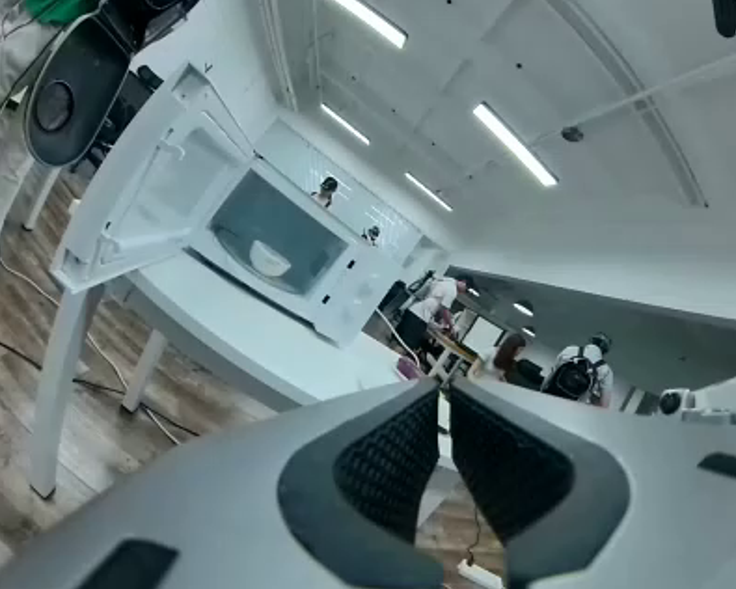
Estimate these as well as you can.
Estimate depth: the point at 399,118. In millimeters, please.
4771 mm.

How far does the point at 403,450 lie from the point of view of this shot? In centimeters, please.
9.2 cm.

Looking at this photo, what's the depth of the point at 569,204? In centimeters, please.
333.5 cm.

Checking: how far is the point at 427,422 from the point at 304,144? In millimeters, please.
6473 mm.

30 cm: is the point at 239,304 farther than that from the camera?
Yes.

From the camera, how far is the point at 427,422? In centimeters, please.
10.3 cm.

